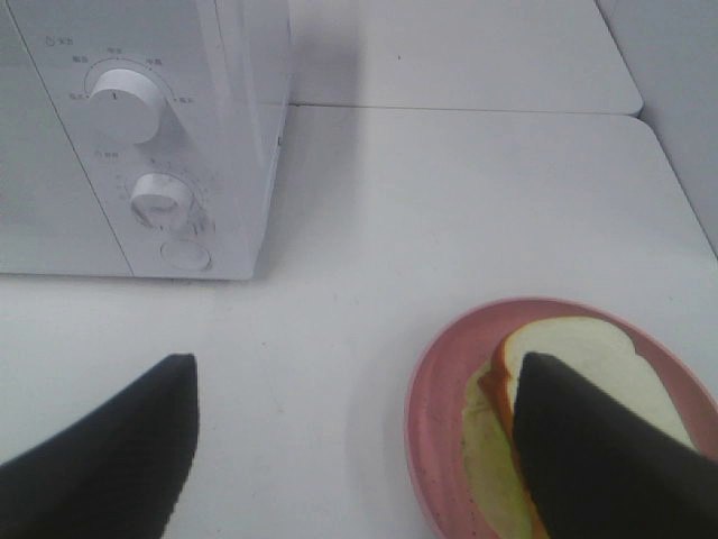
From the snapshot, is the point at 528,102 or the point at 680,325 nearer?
the point at 680,325

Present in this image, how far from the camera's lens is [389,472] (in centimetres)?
36.1

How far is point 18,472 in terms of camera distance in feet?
0.244

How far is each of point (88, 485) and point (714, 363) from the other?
1.515ft

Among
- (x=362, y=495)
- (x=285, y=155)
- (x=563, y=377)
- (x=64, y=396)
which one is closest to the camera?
(x=563, y=377)

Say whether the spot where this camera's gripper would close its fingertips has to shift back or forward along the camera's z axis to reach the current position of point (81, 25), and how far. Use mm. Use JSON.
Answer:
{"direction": "forward", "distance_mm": 159}

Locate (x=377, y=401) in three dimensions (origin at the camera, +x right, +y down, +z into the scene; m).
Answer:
(0.013, 0.107, 0.392)

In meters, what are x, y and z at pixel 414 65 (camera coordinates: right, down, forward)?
(0.065, -0.214, 0.660)

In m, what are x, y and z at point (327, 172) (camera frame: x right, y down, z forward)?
(-0.031, -0.073, 0.541)

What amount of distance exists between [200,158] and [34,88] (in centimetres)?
9.3

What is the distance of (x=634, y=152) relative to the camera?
1.880 ft

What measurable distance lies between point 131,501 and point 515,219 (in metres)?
0.462

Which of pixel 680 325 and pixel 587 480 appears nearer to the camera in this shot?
pixel 587 480

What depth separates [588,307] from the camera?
410 millimetres

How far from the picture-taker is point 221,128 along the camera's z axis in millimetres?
325

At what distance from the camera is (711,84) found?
500 millimetres

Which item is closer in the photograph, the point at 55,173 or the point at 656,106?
the point at 55,173

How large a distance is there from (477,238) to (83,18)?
338 mm

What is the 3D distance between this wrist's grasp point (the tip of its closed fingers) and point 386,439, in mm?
272

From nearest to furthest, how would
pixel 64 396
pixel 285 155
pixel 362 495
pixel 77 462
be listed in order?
pixel 77 462
pixel 362 495
pixel 64 396
pixel 285 155

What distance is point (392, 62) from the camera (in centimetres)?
66.3

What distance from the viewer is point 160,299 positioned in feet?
1.460

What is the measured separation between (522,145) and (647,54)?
0.604 ft

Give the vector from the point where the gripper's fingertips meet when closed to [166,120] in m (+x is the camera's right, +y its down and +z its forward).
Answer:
(-0.110, -0.104, 0.201)

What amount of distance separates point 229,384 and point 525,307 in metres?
0.221

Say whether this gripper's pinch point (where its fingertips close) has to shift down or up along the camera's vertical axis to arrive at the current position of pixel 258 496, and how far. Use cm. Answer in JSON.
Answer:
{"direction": "down", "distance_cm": 12.3}

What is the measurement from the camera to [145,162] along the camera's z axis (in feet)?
1.133
